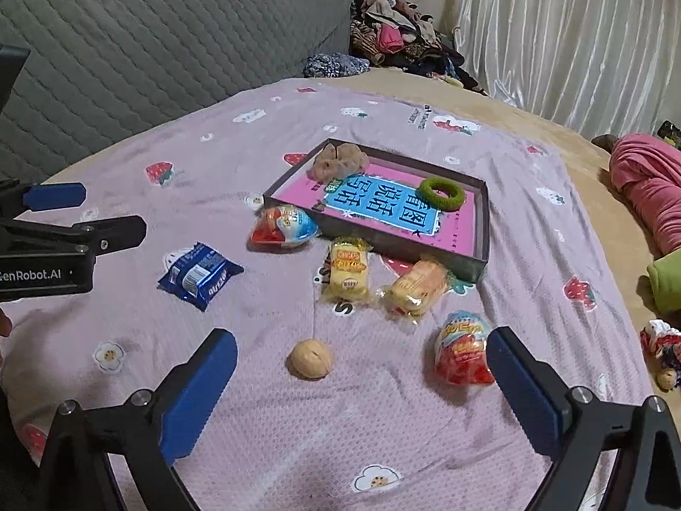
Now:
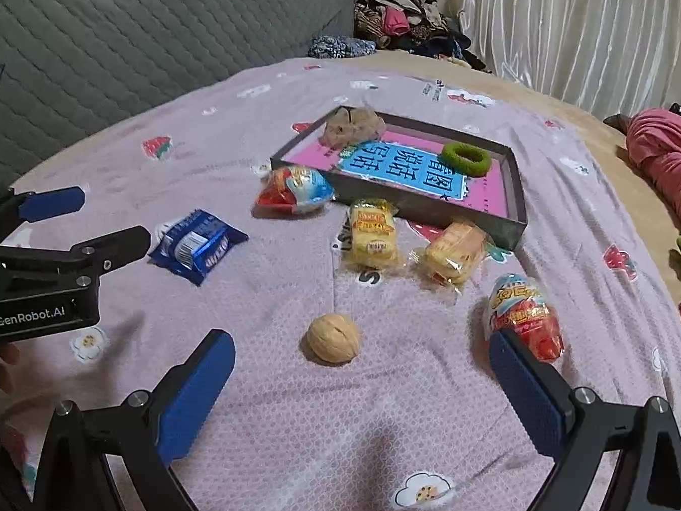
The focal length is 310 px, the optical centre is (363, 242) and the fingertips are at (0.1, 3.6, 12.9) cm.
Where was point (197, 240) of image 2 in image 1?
[201, 272]
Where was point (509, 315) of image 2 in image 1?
[452, 346]
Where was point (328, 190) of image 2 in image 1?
[312, 229]
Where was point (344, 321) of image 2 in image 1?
[319, 346]
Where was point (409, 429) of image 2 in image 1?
[367, 431]
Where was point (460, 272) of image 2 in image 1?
[419, 307]
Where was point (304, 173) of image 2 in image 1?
[292, 214]
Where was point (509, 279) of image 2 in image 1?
[457, 316]
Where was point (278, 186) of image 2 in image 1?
[269, 225]
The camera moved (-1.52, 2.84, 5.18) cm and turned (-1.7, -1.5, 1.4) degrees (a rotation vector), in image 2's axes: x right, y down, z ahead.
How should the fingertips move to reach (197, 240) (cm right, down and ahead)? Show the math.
Same point in image 1: (201, 272)
Lens distortion: too large to triangulate
Depth ≈ 23.9 cm
Right of the camera ≈ -14.3 cm
Down from the camera ≈ -0.1 cm
From the fingertips = (right, down, depth) − fingertips = (-14.3, -0.1, 23.9) − (0.1, 3.6, 12.9) = (-14.4, -3.7, 11.0) cm
Between the fingers? no
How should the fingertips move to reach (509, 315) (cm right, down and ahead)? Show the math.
Same point in image 1: (452, 346)
Lens distortion: too large to triangulate
Depth ≈ 18.4 cm
Right of the camera ≈ 9.6 cm
Down from the camera ≈ 4.8 cm
From the fingertips = (right, down, depth) − fingertips = (9.6, 4.8, 18.4) − (0.1, 3.6, 12.9) = (9.5, 1.2, 5.5) cm
Between the fingers? no
